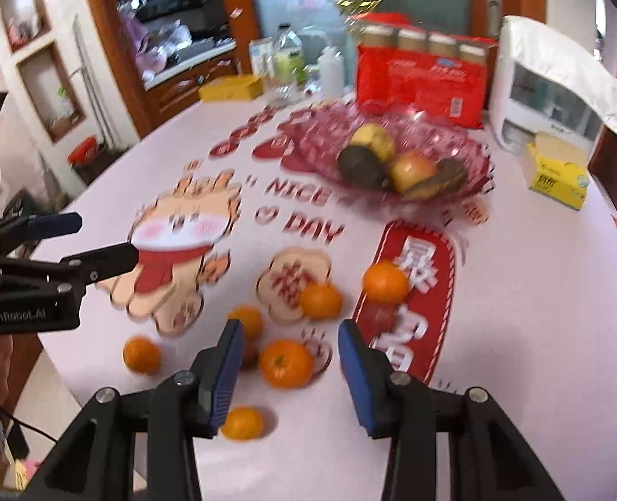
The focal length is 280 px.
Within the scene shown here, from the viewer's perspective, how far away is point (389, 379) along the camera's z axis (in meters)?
0.078

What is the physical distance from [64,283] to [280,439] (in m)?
0.198

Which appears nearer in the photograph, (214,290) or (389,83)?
(214,290)

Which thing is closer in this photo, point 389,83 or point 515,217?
point 515,217

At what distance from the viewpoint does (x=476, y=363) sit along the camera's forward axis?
21.2cm

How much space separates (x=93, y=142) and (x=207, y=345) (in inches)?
57.54

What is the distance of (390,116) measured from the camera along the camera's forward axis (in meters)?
0.413

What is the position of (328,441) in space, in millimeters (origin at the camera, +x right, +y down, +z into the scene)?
(19, 158, 186)

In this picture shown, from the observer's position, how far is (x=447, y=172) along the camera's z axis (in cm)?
28.2

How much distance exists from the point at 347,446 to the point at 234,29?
98.7 centimetres

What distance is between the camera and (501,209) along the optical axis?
13.11 inches

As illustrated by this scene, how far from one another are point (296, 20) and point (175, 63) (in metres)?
1.098

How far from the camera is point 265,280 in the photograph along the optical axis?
0.290m

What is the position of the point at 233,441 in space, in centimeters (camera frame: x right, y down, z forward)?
(-6.2, 16.6, 18.7)

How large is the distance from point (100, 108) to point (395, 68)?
155.1 cm

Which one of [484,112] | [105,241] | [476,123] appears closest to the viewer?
[105,241]

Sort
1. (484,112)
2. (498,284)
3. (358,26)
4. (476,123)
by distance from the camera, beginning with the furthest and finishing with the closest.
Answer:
(484,112) > (476,123) > (358,26) > (498,284)

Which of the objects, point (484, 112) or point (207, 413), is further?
point (484, 112)

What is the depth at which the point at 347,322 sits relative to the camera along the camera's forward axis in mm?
116

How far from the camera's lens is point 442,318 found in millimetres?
246

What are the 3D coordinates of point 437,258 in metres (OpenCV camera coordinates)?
(0.149, 0.008, 0.291)

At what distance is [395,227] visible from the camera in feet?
1.060

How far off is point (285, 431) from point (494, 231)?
1.134ft
